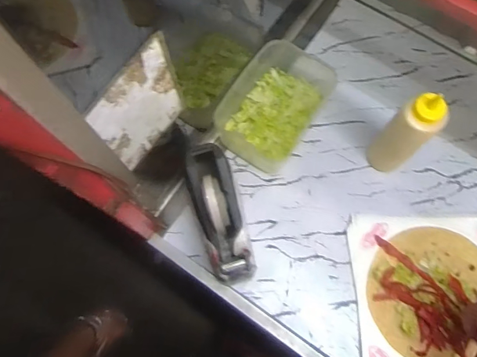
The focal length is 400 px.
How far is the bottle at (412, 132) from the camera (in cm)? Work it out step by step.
Edges: (369, 164), (444, 96)
Actual size ≈ 15.0 cm
Size in pixels = sqrt((444 - 369)^2 + (164 - 96)^2) = 101 px
Distance = focal length * actual size / size in pixels = 400 * 15.0 / 101 = 59.4 cm
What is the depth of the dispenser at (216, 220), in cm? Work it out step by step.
Edges: (199, 144), (241, 278)
Actual size ≈ 21.4 cm
Size in pixels = sqrt((241 - 199)^2 + (278 - 144)^2) = 140 px
Distance = focal length * actual size / size in pixels = 400 * 21.4 / 140 = 61.1 cm
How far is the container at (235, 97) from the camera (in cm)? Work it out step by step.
Edges: (308, 53), (238, 156)
Actual size ≈ 21.3 cm
Size in pixels = sqrt((308 - 238)^2 + (156 - 53)^2) = 125 px
Distance = focal length * actual size / size in pixels = 400 * 21.3 / 125 = 68.2 cm
